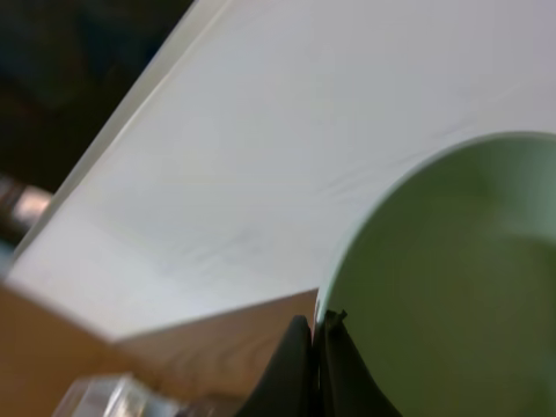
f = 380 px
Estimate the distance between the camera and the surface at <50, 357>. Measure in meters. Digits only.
1.129

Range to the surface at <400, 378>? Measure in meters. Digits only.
0.124

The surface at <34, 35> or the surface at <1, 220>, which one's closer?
surface at <1, 220>

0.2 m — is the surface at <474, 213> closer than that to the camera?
Yes

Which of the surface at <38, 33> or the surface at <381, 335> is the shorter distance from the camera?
surface at <381, 335>

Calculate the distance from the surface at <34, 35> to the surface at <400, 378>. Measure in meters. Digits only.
1.717

